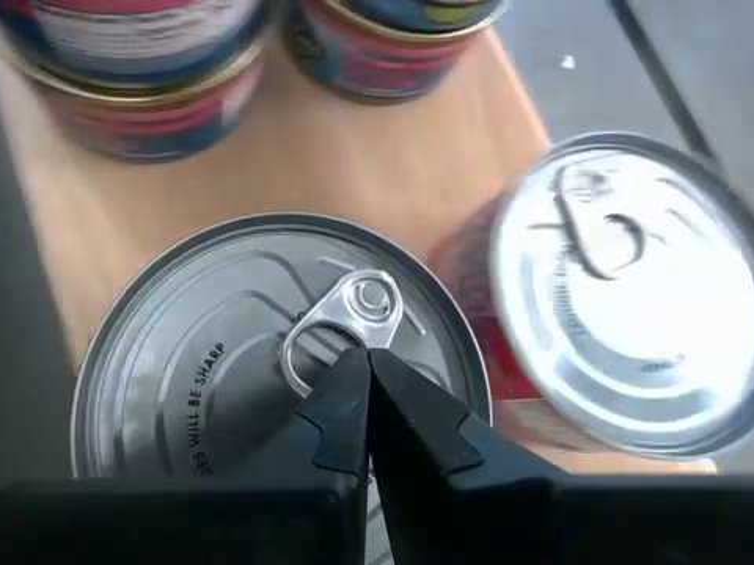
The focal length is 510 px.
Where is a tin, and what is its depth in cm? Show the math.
Location: (613, 275)
Endpoints: (559, 146), (683, 457)
Apparent size = sqrt((683 - 559)^2 + (457 - 146)^2) = 335 px
Real size ≈ 7.6 cm
Depth = focal length * real size / apparent size = 510 * 7.6 / 335 = 11.6 cm
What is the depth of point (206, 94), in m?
0.147
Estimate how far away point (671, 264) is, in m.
0.120
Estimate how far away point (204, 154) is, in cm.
17.0
